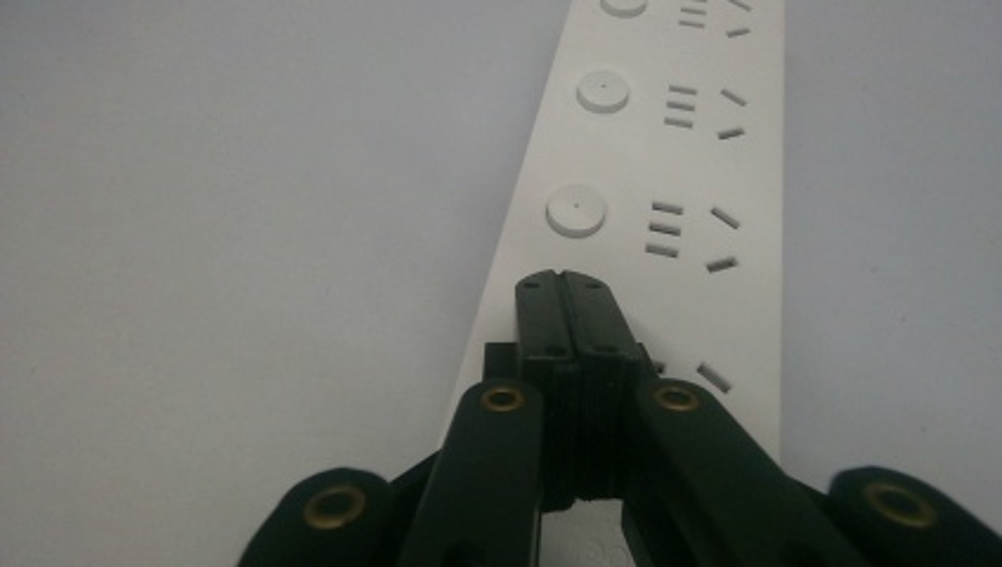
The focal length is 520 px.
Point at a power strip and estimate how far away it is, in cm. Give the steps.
Pixel: (646, 209)
Endpoints: (519, 184), (780, 228)
Span in pixels = √((780 − 519)² + (228 − 184)²) = 265 px
Actual span ≈ 6.8 cm
Distance from the camera = focal length × actual span / span in pixels = 520 × 6.8 / 265 = 13.3 cm
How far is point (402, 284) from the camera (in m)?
0.159
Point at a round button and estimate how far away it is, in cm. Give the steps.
Pixel: (575, 206)
Endpoints: (547, 211), (606, 211)
Span in pixels = 606 − 547 = 59 px
Actual span ≈ 1.5 cm
Distance from the camera = focal length × actual span / span in pixels = 520 × 1.5 / 59 = 13.2 cm
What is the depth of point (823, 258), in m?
0.161
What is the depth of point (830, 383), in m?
0.142
